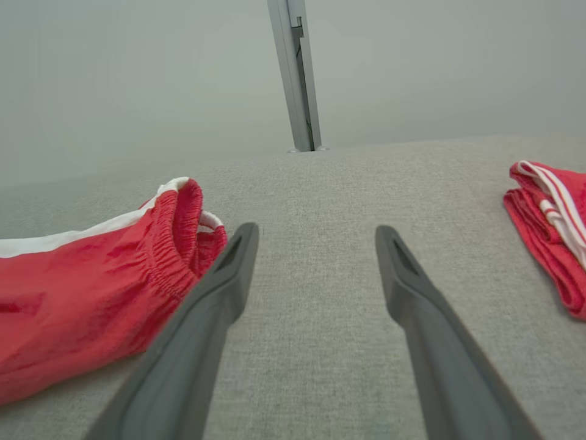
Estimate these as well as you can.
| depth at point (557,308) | 0.154 m |
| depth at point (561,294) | 0.153 m |
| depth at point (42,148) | 0.813 m |
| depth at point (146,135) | 0.735 m |
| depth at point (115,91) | 0.684 m |
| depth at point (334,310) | 0.179 m |
